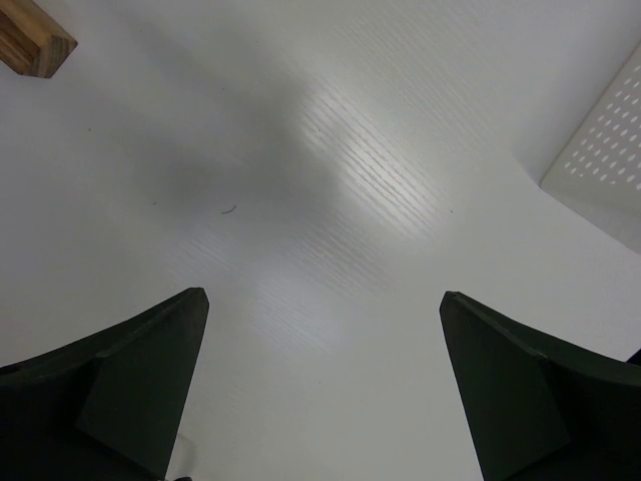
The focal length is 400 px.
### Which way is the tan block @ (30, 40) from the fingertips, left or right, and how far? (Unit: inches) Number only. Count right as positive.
-6.1

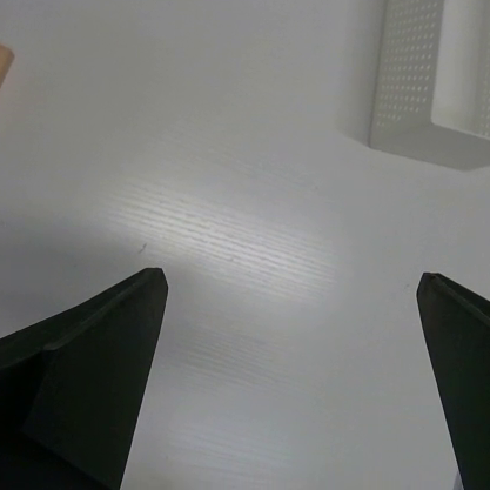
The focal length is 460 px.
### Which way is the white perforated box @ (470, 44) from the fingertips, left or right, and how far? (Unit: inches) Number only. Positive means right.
7.7

